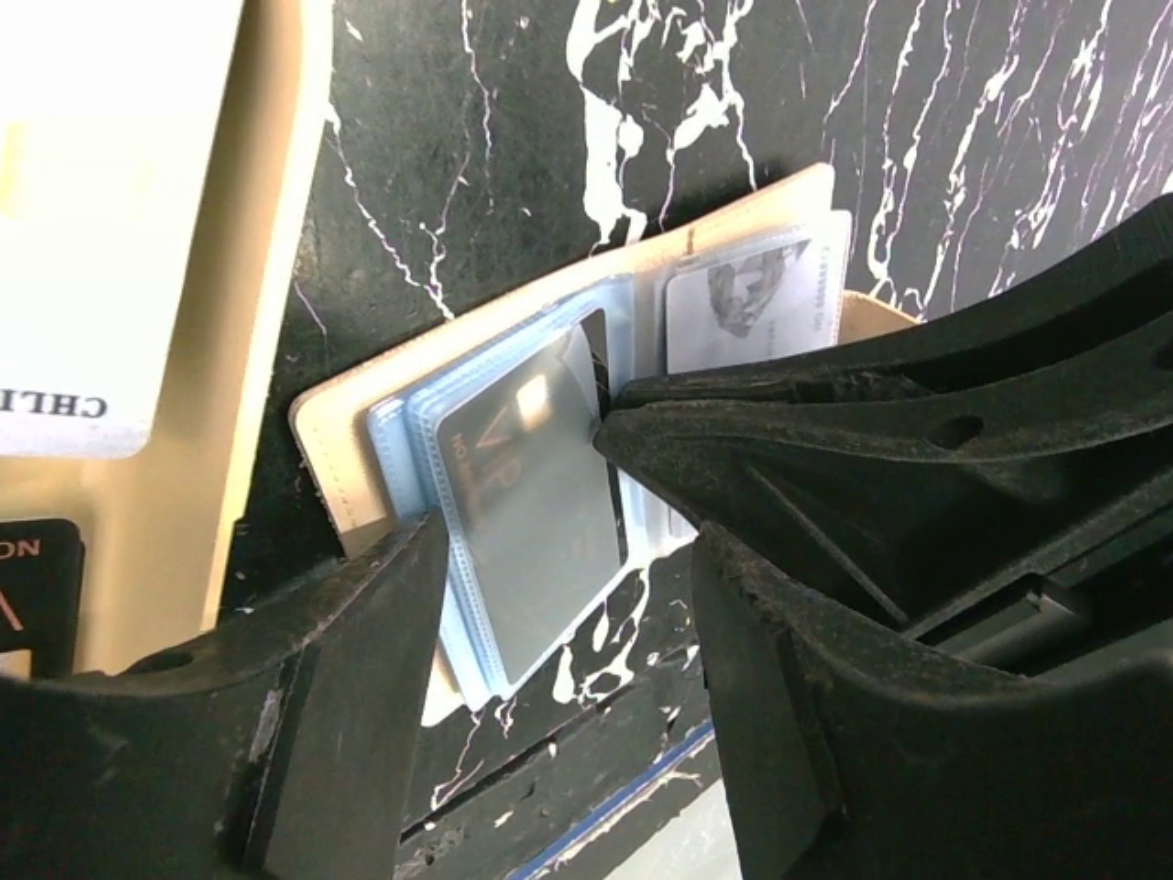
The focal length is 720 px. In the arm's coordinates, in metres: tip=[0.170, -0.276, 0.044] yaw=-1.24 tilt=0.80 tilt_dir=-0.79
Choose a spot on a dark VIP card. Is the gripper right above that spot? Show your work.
Dark VIP card: pixel (536, 490)
Going straight down, the gripper lands at: (506, 495)
Gap right in the image ≈ 0.009 m
Gap up in the image ≈ -0.003 m
Image right, in the arm's axes = (cos(yaw), sin(yaw)) = (cos(-1.24), sin(-1.24)) = (0.325, -0.946)
Image up, in the arm's axes = (-sin(yaw), cos(yaw)) = (0.946, 0.325)
Move = gap right * image right + gap up * image up = 0.009 * (0.325, -0.946) + (-0.003) * (0.946, 0.325) = (0.000, -0.009) m
Target = tip + move = (0.170, -0.276) + (0.000, -0.009) = (0.170, -0.285) m
Length of the move = sqrt(0.000^2 + (-0.009)^2) = 0.009 m
Lined up (within 0.02 m)? 0.009 < 0.02, so yes
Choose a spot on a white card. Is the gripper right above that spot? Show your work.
White card: pixel (763, 301)
Going straight down, the gripper lands at: (506, 495)
Gap right in the image ≈ 0.083 m
Gap up in the image ≈ 0.026 m
Image right, in the arm's axes = (cos(yaw), sin(yaw)) = (cos(-1.24), sin(-1.24)) = (0.325, -0.946)
Image up, in the arm's axes = (-sin(yaw), cos(yaw)) = (0.946, 0.325)
Move = gap right * image right + gap up * image up = 0.083 * (0.325, -0.946) + 0.026 * (0.946, 0.325) = (0.052, -0.070) m
Target = tip + move = (0.170, -0.276) + (0.052, -0.070) = (0.222, -0.346) m
Length of the move = sqrt(0.052^2 + (-0.070)^2) = 0.087 m
Lined up (within 0.02 m)? 0.087 >= 0.02, so no
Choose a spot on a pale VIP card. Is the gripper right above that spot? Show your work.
Pale VIP card: pixel (112, 96)
Going straight down, the gripper lands at: (506, 495)
Gap right in the image ≈ -0.061 m
Gap up in the image ≈ 0.088 m
Image right, in the arm's axes = (cos(yaw), sin(yaw)) = (cos(-1.24), sin(-1.24)) = (0.325, -0.946)
Image up, in the arm's axes = (-sin(yaw), cos(yaw)) = (0.946, 0.325)
Move = gap right * image right + gap up * image up = -0.061 * (0.325, -0.946) + 0.088 * (0.946, 0.325) = (0.063, 0.086) m
Target = tip + move = (0.170, -0.276) + (0.063, 0.086) = (0.233, -0.190) m
Length of the move = sqrt(0.063^2 + 0.086^2) = 0.107 m
Lined up (within 0.02 m)? 0.107 >= 0.02, so no
